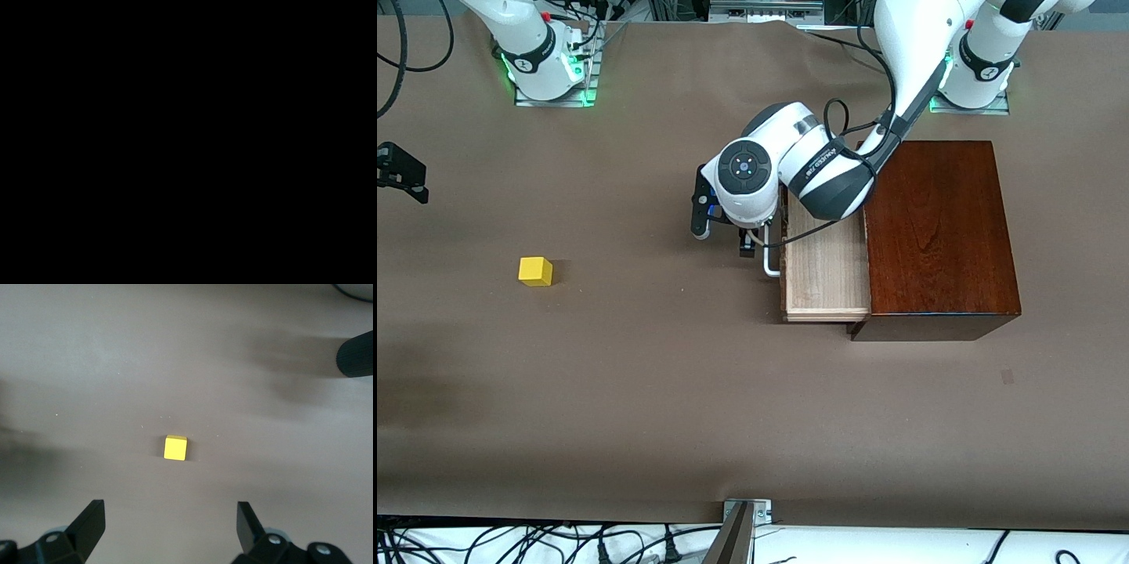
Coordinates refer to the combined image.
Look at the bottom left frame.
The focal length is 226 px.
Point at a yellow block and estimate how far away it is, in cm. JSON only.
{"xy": [176, 448], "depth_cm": 51.4}
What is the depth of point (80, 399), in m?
0.566
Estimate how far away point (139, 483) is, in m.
0.592
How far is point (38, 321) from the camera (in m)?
0.544
